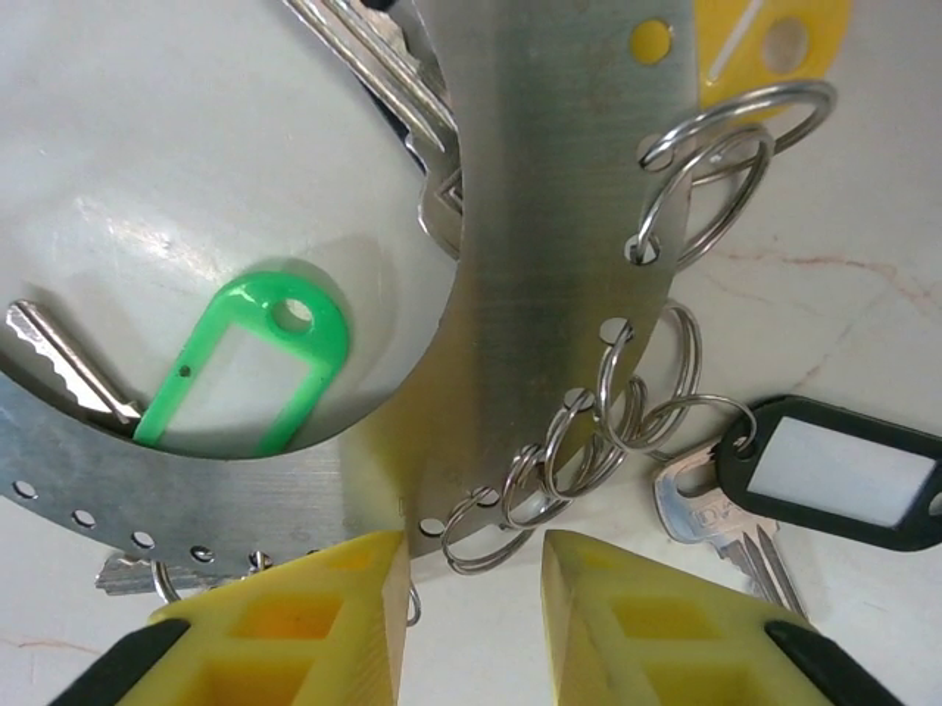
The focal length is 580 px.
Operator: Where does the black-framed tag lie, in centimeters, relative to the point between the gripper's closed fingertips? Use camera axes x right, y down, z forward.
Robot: [7.8, -0.2, 0.7]
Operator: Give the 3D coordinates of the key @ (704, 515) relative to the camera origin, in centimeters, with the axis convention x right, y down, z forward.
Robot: [4.3, 3.0, 10.5]
